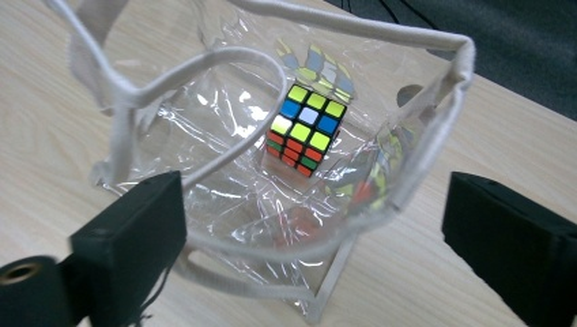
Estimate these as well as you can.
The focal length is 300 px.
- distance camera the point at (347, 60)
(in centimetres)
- 37.2 cm
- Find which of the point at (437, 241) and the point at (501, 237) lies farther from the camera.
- The point at (437, 241)
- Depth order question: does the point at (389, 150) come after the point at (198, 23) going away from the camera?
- No
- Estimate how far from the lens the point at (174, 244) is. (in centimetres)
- 8.4 cm
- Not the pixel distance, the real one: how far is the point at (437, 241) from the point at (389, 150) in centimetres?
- 10.2 cm
